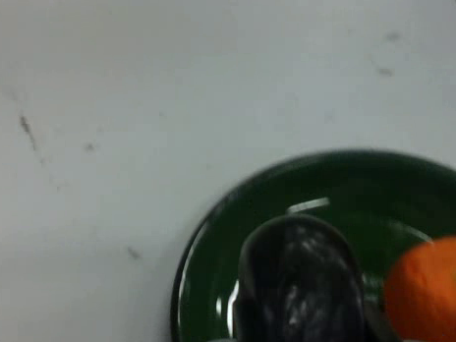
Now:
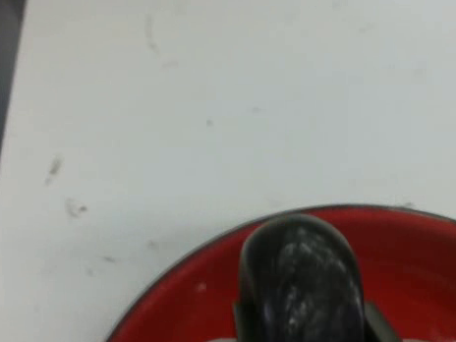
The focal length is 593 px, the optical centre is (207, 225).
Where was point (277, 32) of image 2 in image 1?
out of view
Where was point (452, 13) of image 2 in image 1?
[125, 177]
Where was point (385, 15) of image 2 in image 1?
[75, 175]
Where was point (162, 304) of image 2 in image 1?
out of view
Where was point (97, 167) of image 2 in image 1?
out of view
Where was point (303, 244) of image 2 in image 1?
moved
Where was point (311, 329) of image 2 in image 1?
moved
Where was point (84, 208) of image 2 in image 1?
out of view
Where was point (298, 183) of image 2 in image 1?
out of view
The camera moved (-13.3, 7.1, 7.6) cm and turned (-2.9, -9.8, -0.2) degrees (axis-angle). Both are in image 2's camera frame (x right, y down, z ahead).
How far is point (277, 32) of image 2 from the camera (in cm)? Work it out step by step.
Match in image 1: out of view, so can't triangulate
Depth by eye ≈ 38.8 cm
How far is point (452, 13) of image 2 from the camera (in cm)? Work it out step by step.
Match in image 1: (125, 177)
Lens distortion: small
Without the rotation = (125, 177) rotated by (2.9, 9.8, 0.2) degrees = (227, 147)
Disparity in x = 227 - 452 = -225 px
Pixels from centre = 227 - 207 = 20 px
Depth = (focal length * move right - pixels from centre * move ahead) / disparity = (593 * (-13.3) - 20 * 7.6) / (-225) = (-7886.9 - 152) / (-225) = -8038.9 / (-225) = 35.7 cm
